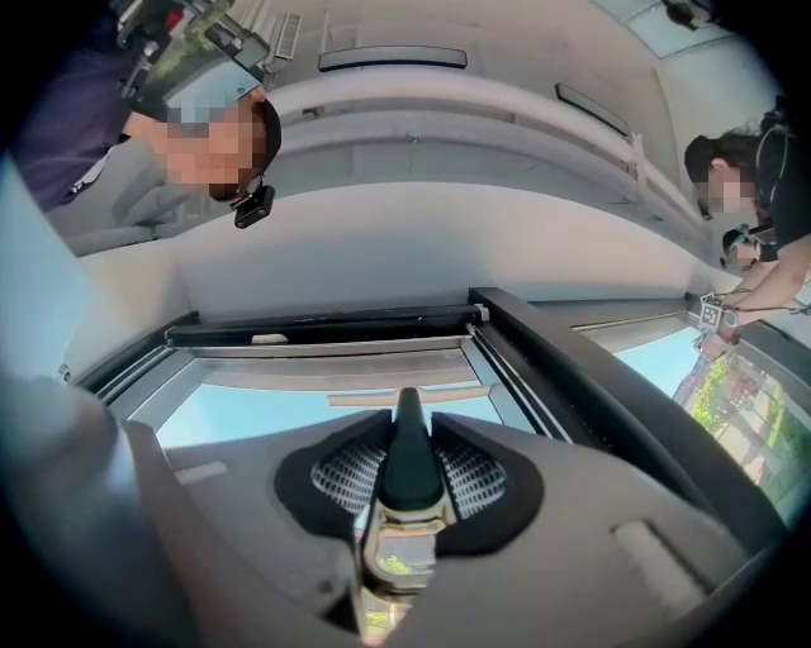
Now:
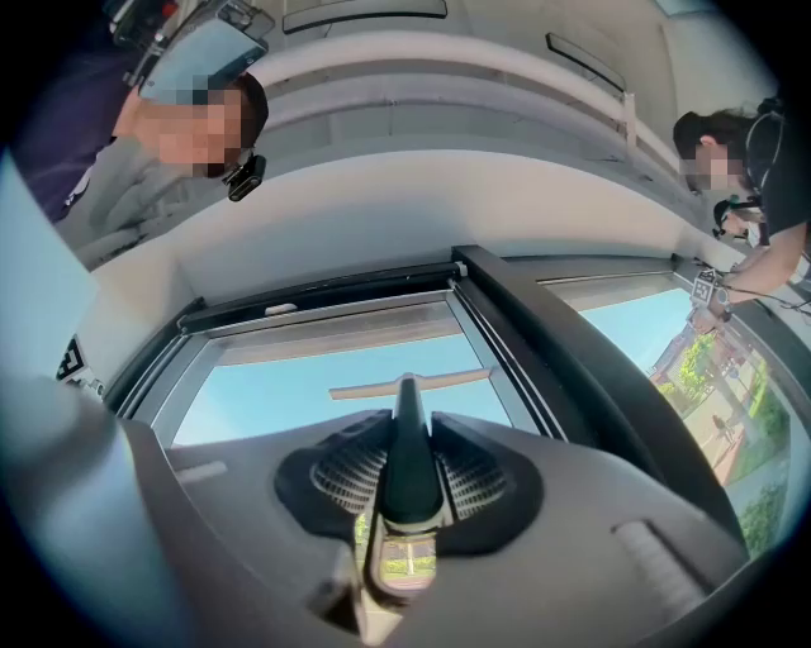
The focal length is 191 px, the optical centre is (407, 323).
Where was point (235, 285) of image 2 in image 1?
[232, 305]
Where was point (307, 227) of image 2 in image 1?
[315, 253]
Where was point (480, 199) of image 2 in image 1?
[501, 238]
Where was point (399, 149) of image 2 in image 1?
[420, 181]
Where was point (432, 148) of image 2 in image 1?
[454, 182]
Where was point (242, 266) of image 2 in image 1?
[242, 286]
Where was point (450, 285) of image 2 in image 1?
[469, 330]
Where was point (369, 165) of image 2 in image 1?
[387, 194]
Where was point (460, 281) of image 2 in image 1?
[481, 326]
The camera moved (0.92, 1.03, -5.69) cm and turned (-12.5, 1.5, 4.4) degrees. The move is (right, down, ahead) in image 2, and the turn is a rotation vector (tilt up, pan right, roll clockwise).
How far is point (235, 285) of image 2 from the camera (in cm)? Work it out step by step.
Same point in image 1: (232, 305)
Lens distortion: too large to triangulate
Depth by eye ≈ 44.4 cm
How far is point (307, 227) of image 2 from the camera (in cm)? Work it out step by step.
Same point in image 1: (315, 253)
Lens distortion: too large to triangulate
Depth by eye ≈ 39.7 cm
